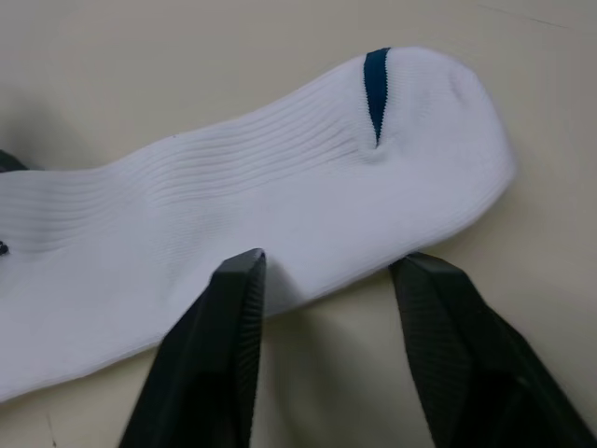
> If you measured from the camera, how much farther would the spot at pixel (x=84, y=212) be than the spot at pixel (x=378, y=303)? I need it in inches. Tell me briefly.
0.9 inches farther.
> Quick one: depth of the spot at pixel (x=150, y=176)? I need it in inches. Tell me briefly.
I'd say 4.9 inches.
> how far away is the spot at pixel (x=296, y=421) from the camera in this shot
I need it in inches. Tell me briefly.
I'd estimate 3.6 inches.
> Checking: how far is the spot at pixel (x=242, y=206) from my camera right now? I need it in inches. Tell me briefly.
Looks like 4.6 inches.
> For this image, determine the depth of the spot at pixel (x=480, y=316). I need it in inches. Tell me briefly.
Somewhere near 2.5 inches.
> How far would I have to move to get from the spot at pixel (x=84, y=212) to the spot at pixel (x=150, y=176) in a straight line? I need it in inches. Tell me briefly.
roughly 1.1 inches
